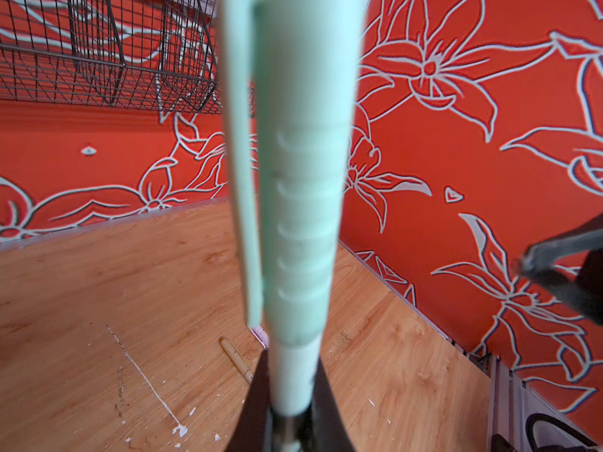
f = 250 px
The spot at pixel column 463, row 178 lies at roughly sixty-two centimetres from the camera.
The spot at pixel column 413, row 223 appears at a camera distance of seventy-one centimetres.
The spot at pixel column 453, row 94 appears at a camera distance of fifty-nine centimetres.
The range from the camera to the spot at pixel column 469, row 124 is fifty-nine centimetres.
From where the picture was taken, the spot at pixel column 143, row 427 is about thirty centimetres away.
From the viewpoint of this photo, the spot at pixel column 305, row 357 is six centimetres away.
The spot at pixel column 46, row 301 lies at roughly thirty-four centimetres from the camera.
